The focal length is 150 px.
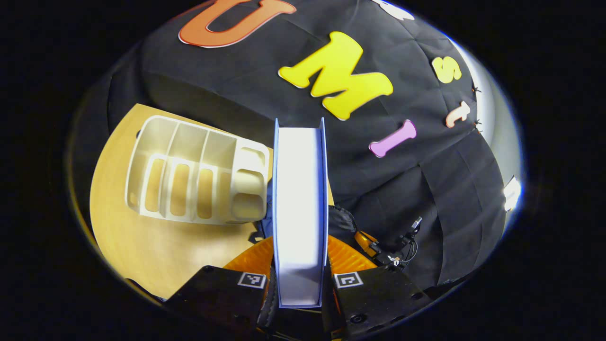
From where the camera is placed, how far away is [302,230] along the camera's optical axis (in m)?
0.104

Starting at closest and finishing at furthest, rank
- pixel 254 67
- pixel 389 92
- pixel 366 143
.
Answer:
pixel 254 67 → pixel 389 92 → pixel 366 143

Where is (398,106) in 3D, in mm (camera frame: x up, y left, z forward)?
(317, -405, 476)

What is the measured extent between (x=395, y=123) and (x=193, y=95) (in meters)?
0.830

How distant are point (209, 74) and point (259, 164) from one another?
1.255ft

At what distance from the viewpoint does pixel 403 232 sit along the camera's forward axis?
846mm

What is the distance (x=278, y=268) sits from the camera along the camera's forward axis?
0.093 m

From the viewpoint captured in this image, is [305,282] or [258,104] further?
[258,104]

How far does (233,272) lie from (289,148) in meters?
0.108

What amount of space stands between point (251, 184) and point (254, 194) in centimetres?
2.9

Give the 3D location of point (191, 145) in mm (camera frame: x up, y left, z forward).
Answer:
(84, 299, 317)

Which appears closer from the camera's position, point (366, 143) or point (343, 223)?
point (343, 223)

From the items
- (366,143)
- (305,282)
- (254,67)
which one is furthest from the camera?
(366,143)

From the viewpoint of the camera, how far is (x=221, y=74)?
1.034 ft

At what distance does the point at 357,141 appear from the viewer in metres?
0.664

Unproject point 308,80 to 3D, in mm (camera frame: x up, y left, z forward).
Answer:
(330, -19, 389)

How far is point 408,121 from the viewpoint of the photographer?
21.13 inches

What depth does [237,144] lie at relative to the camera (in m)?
0.348

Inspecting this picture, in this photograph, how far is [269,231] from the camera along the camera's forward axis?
44.6cm

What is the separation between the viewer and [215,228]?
365mm

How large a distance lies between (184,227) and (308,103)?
0.599 meters

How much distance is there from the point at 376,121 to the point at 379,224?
2.584 feet

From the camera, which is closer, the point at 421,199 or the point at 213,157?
the point at 213,157
